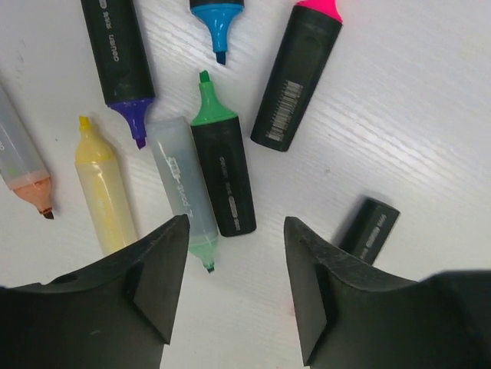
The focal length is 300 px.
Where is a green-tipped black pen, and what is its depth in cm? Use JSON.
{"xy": [222, 165], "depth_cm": 17.1}
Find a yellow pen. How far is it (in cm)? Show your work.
Position in the image: (103, 188)
Endpoints: (82, 189), (121, 177)
Size in pixels = sqrt((121 - 82)^2 + (189 - 177)^2) = 41 px
True size ≈ 2.4 cm
Depth = focal length * true size / size in pixels = 300 * 2.4 / 41 = 17.6 cm
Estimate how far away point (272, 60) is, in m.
0.165
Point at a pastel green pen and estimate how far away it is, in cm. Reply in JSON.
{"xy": [182, 188], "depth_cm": 17.5}
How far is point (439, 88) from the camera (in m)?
0.172
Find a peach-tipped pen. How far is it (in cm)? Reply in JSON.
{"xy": [19, 157], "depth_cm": 17.3}
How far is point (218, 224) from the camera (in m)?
0.189
